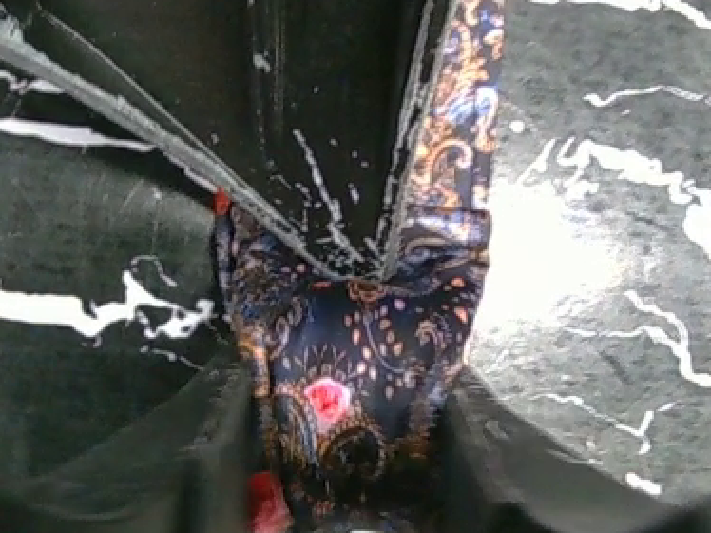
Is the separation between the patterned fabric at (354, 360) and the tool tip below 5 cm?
yes

